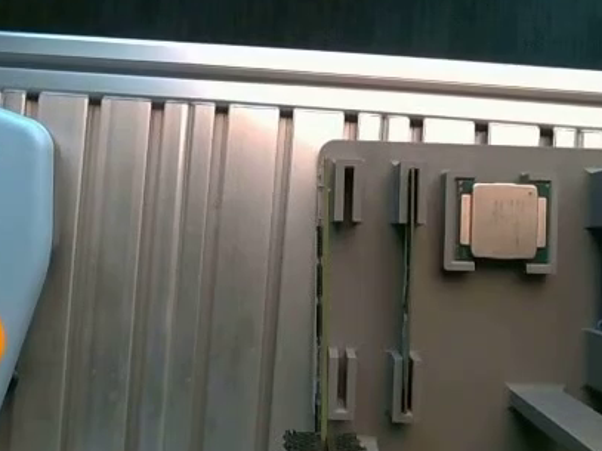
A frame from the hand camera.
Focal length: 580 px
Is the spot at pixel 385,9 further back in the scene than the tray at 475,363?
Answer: Yes
